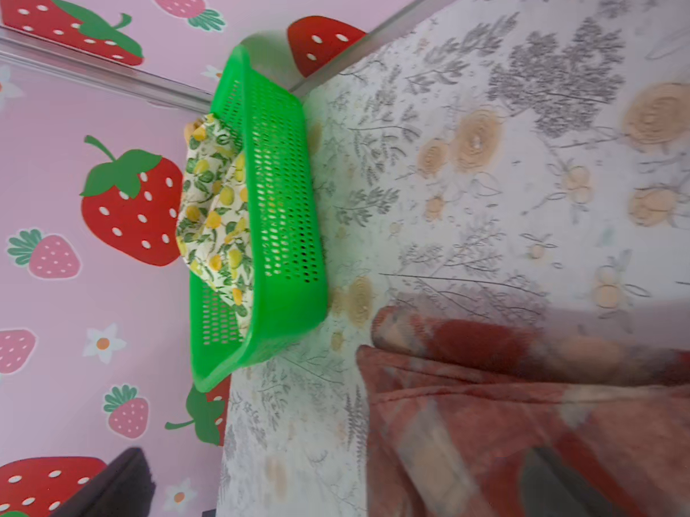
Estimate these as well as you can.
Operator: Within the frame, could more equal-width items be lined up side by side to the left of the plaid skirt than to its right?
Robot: yes
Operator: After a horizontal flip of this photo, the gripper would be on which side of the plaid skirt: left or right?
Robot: right
